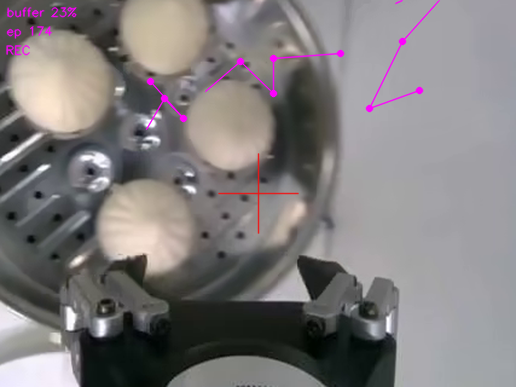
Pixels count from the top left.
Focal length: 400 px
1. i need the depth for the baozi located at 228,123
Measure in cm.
32.4
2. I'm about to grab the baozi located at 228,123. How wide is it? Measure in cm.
7.1
